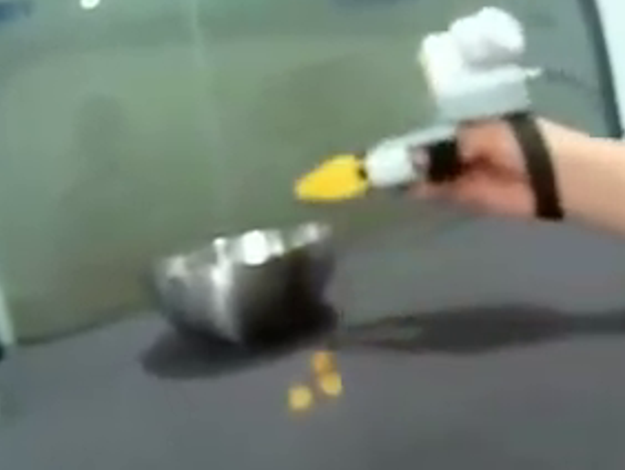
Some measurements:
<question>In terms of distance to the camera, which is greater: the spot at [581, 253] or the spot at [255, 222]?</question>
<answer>The spot at [255, 222].</answer>
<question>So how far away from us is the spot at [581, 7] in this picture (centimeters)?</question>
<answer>Around 129.4cm.</answer>
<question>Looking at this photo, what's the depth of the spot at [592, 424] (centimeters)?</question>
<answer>Around 20.3cm.</answer>
